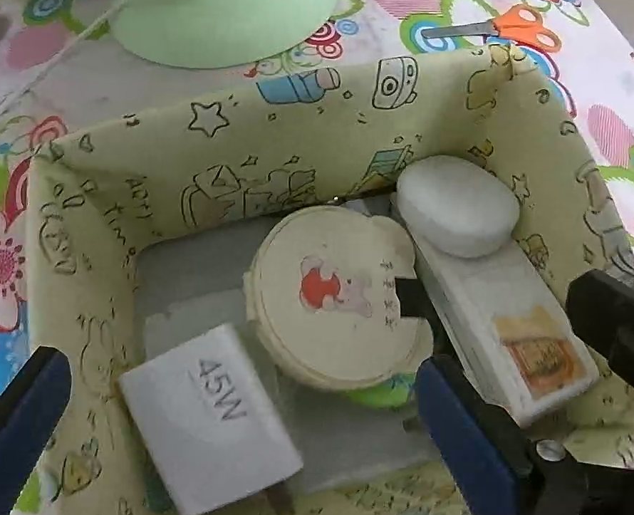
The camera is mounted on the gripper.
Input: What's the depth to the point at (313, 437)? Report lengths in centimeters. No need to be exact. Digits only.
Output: 19
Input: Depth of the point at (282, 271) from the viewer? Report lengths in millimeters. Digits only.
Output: 159
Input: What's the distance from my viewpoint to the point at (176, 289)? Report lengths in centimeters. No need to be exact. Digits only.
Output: 20
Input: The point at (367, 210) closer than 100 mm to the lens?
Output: No.
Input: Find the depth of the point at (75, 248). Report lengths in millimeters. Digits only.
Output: 133
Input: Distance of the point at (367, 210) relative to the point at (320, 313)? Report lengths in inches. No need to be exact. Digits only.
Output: 3
